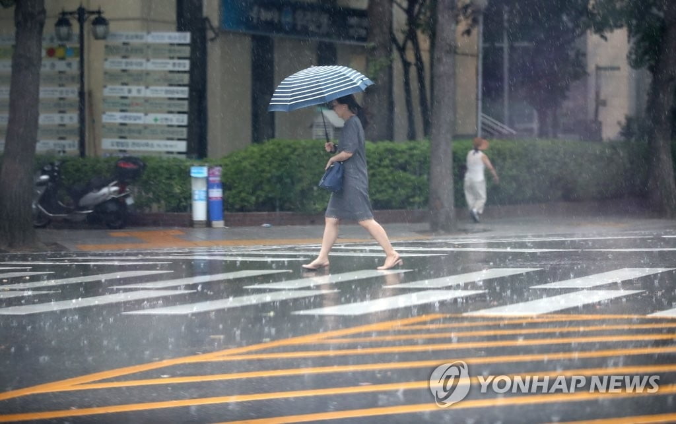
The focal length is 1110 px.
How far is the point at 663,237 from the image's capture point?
16.6m

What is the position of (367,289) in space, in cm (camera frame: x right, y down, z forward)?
(28, 73, 1040)

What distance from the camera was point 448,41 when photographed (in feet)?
61.3

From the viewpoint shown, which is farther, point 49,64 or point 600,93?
point 600,93

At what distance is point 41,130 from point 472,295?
15.1 metres

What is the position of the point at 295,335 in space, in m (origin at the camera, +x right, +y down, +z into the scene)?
(-0.30, 0.87, 7.81)

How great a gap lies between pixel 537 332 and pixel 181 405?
2.92 metres

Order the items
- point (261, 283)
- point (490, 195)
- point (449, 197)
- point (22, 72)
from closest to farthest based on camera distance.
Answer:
point (261, 283)
point (22, 72)
point (449, 197)
point (490, 195)

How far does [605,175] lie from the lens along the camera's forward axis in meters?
25.3

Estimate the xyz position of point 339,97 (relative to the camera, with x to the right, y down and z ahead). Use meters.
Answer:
(0.02, -1.21, 11.74)

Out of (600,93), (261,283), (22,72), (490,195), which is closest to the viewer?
(261,283)

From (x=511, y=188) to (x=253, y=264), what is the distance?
10.9 m

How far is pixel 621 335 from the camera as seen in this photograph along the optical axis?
7.41 meters

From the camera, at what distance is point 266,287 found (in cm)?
1072

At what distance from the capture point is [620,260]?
502 inches

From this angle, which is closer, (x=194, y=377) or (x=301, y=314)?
(x=194, y=377)

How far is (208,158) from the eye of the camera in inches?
804

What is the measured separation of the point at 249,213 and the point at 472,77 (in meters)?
13.4

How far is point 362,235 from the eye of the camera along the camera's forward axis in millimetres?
18297

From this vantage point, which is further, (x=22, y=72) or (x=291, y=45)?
(x=291, y=45)

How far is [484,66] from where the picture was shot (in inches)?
1414

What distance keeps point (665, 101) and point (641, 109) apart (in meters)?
18.5

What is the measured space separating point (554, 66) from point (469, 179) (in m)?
14.2
